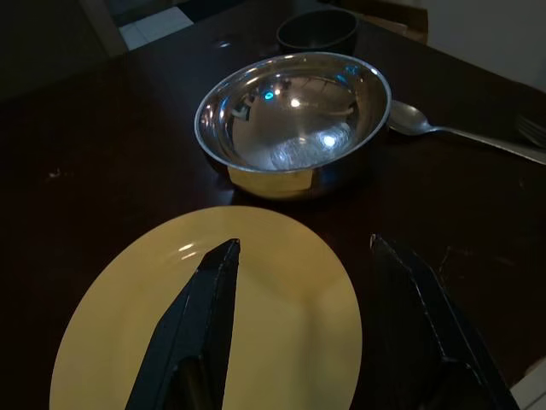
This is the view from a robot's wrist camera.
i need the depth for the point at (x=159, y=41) 61.4 cm
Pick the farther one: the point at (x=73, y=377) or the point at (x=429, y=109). The point at (x=429, y=109)
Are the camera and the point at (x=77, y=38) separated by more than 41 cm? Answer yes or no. Yes
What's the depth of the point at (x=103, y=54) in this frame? 91.2 cm
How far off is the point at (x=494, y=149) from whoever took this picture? 31.0 cm
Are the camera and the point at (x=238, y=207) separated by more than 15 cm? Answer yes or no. Yes
